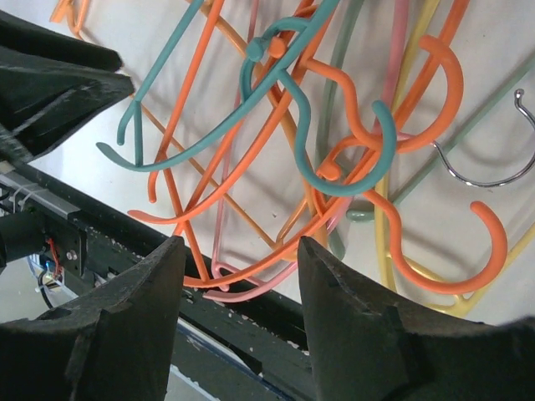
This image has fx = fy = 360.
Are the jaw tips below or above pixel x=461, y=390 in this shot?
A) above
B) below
A
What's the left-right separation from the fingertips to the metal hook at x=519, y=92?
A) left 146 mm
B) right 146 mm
B
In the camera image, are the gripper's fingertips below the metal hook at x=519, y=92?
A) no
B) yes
B
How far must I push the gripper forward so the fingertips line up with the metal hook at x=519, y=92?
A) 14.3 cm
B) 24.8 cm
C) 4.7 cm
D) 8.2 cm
D
